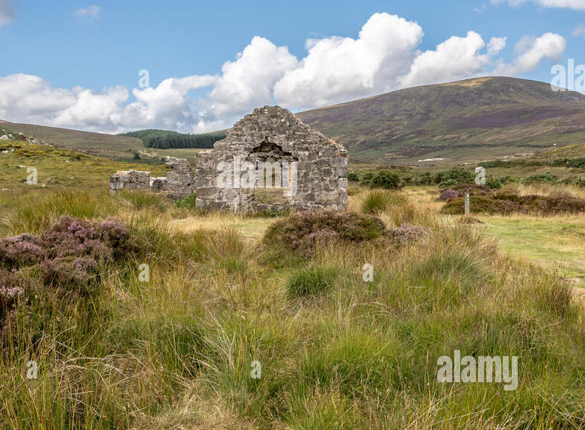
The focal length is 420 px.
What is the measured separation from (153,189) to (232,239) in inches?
445

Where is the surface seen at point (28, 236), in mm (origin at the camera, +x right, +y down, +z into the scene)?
(-3569, 290, 5306)

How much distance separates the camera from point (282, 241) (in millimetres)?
8039

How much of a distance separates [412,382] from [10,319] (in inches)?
130

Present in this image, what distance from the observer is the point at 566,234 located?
10638 millimetres

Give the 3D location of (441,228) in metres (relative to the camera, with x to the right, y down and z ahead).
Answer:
(2.96, 0.27, 8.74)

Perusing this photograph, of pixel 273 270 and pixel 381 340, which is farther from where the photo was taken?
pixel 273 270

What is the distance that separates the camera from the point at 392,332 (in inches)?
154

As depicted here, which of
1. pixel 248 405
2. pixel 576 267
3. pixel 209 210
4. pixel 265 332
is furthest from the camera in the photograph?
pixel 209 210

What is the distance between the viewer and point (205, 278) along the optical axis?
16.8 feet

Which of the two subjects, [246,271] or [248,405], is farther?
[246,271]

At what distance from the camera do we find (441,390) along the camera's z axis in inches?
116

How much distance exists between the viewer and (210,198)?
14.5 m

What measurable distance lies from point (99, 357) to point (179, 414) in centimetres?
110

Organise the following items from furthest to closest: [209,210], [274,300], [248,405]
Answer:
[209,210]
[274,300]
[248,405]

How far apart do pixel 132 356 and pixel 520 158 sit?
3308 inches

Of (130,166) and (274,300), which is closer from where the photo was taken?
(274,300)

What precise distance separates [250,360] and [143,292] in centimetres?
182

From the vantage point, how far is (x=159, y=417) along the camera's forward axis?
2.62 metres

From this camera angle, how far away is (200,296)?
172 inches

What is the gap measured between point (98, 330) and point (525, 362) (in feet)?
12.0

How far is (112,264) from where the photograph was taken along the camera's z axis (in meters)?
5.38

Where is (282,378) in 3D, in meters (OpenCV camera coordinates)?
(-0.09, 1.23, 3.16)
